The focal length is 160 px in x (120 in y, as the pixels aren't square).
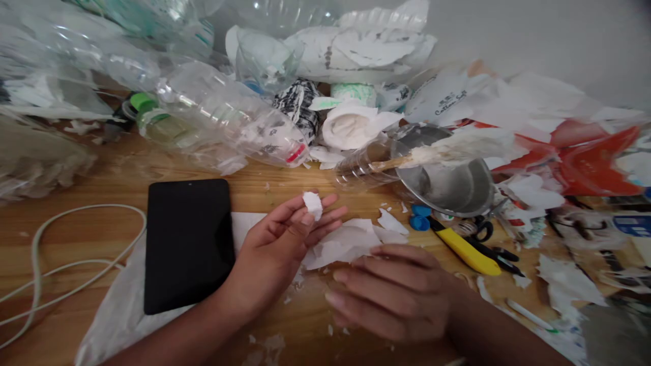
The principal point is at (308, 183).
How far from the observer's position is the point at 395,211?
0.26 m

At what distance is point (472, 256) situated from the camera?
0.26 m

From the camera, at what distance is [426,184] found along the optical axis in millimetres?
307

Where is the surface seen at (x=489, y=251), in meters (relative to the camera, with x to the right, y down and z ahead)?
(0.311, 0.156, 0.277)

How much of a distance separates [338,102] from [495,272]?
0.42 meters

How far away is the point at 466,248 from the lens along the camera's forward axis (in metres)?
0.26

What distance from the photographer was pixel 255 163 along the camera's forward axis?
22.8cm

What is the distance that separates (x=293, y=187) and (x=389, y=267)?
0.15m

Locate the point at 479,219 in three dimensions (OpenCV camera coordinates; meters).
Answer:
(0.313, 0.090, 0.296)

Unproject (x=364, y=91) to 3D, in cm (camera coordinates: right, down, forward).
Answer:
(7.2, -15.4, 20.7)

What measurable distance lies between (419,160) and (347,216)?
134mm

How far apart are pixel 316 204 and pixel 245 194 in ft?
0.31

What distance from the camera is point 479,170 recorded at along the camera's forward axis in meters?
0.27

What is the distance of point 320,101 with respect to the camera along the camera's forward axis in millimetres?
196

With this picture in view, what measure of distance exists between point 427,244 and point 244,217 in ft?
0.93

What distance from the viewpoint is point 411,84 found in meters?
0.32

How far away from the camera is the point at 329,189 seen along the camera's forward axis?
24.5 cm
